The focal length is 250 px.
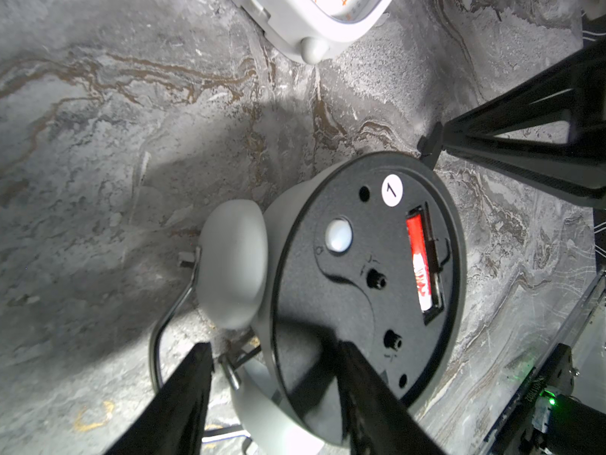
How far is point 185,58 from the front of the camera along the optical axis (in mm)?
105

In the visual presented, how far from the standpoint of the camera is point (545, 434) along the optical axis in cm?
35.8

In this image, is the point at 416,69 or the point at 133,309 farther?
the point at 416,69

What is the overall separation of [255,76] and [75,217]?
100 mm

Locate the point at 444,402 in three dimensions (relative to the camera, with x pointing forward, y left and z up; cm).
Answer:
(24.2, -12.0, -14.1)

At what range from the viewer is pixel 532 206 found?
311mm

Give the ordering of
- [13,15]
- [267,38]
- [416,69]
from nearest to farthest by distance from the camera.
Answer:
1. [13,15]
2. [267,38]
3. [416,69]

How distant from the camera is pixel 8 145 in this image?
77mm

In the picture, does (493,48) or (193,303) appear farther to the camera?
(493,48)

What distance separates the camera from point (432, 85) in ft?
0.656

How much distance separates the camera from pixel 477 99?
0.235 metres

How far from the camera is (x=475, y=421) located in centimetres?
27.5

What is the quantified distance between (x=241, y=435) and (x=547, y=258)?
1.290 ft

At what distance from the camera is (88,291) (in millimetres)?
93

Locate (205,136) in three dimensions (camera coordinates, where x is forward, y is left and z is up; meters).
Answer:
(0.113, 0.046, 0.040)

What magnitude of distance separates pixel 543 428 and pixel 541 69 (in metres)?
0.395

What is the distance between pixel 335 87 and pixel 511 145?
0.112 meters

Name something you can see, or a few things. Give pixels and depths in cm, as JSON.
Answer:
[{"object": "red battery", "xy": [421, 264], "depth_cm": 12.5}, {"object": "face-down alarm", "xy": [349, 275], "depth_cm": 10.0}, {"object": "sticker", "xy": [392, 190], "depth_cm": 11.1}]
